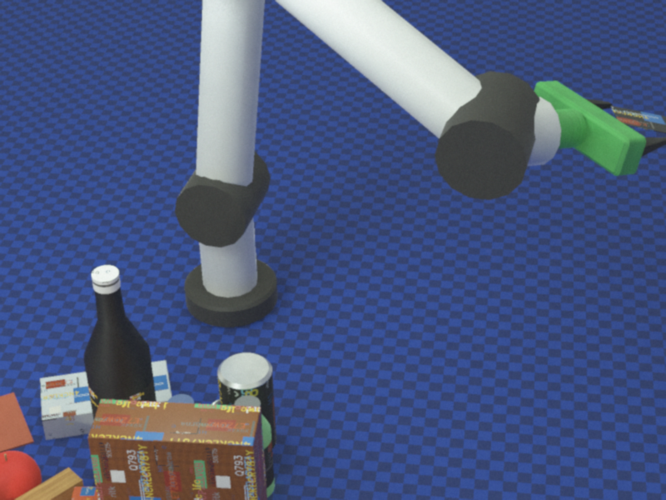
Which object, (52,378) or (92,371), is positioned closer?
(92,371)

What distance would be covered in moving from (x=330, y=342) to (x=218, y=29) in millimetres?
468

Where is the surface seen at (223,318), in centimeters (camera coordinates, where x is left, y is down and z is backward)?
(15.0, 9.4, -196.3)

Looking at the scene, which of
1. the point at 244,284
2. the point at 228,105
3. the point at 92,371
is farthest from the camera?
the point at 244,284

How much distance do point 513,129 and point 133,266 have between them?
2.583ft

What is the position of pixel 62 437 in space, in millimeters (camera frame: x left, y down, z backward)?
(341, 235, -1804)

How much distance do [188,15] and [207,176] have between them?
96.0 centimetres

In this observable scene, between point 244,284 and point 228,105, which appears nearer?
point 228,105

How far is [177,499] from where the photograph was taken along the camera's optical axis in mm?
1511

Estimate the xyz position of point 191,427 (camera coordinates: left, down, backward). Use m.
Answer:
(0.146, 0.183, -1.478)

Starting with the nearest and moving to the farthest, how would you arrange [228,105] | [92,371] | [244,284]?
1. [92,371]
2. [228,105]
3. [244,284]

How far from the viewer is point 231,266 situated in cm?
194.5

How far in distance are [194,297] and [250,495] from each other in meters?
0.53

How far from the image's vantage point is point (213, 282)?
1967 millimetres

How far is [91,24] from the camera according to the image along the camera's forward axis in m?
2.73

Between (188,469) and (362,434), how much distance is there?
1.202ft

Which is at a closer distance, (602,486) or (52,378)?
(602,486)

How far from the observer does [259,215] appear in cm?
219.6

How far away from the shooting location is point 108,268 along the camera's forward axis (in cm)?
158.7

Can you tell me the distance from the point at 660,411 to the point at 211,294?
62.2 centimetres

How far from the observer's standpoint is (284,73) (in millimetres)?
2555

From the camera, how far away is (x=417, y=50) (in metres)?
1.56

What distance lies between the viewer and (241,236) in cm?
192.5
